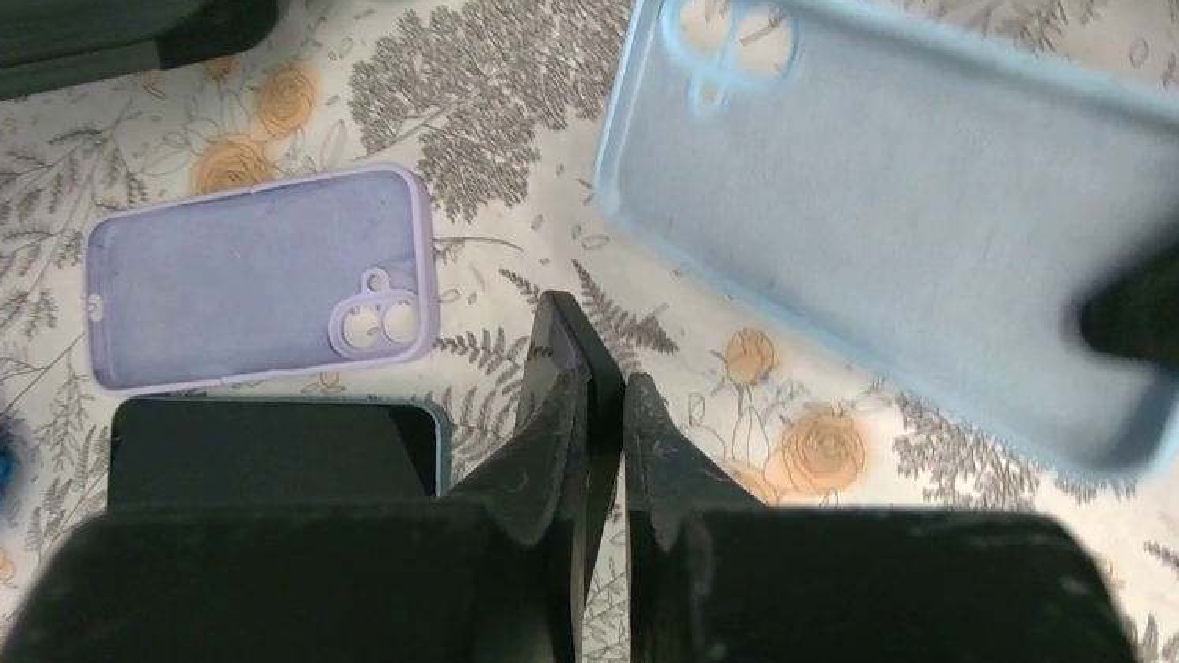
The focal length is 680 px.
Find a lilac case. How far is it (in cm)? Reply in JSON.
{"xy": [267, 280], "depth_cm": 26.5}
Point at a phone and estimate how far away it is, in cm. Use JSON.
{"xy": [203, 451], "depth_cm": 26.1}
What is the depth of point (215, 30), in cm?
21.8
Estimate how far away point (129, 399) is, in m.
0.269
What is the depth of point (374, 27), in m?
0.269
